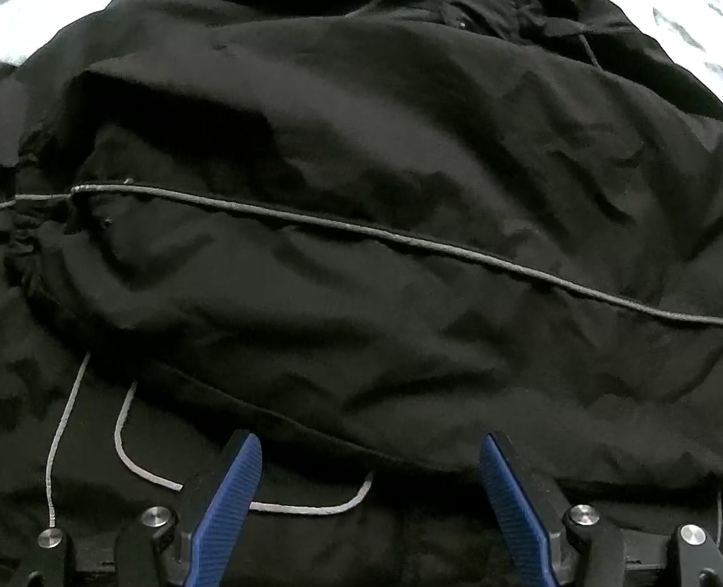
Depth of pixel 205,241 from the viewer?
5.6in
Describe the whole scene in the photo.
A dark, wrinkled garment with thin grey piping and cords fills most of the view. Small patches of a pale surface show at the upper corners. The two blue-padded fingers of a gripper reach in from the bottom edge.
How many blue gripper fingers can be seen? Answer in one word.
Two
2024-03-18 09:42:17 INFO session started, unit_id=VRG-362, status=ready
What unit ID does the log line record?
The unit ID recorded is VRG-362.
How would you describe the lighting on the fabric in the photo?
Dim, with soft shadows
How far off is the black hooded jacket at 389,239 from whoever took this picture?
5.8in
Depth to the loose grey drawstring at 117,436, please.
5.3in
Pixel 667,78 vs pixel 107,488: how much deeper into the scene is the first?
1.7in
